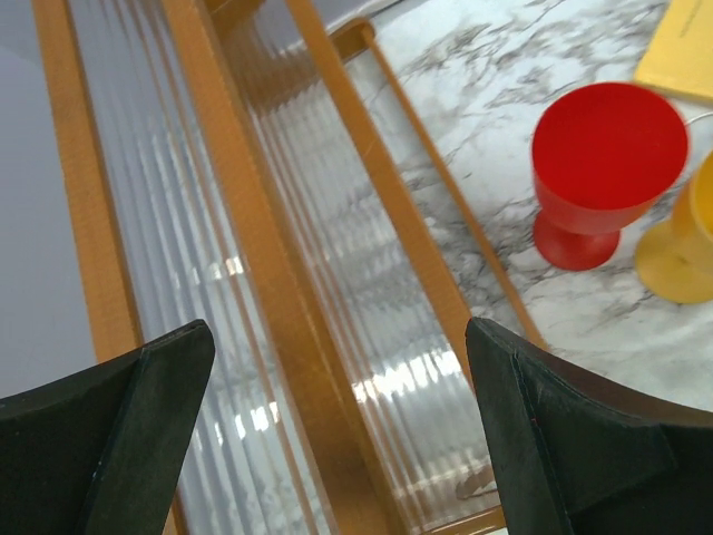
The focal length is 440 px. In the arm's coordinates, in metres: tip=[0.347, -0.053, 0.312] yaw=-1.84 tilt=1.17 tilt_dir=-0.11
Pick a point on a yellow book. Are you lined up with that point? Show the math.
Yellow book: pixel (676, 64)
Going straight down, the gripper lands at: (461, 367)
Offset right in the image ~ 0.213 m
Offset up in the image ~ 0.260 m
Image right, in the arm's axes = (cos(yaw), sin(yaw)) = (cos(-1.84), sin(-1.84)) = (-0.266, -0.964)
Image up, in the arm's axes = (-sin(yaw), cos(yaw)) = (0.964, -0.266)
Move = offset right * image right + offset up * image up = 0.213 * (-0.266, -0.964) + 0.260 * (0.964, -0.266) = (0.194, -0.274) m
Goal = tip + move = (0.347, -0.053) + (0.194, -0.274) = (0.541, -0.327) m
Length of the move = sqrt(0.194**2 + (-0.274)**2) = 0.336 m
Lined up (within 0.02 m)? 0.336 >= 0.02, so no
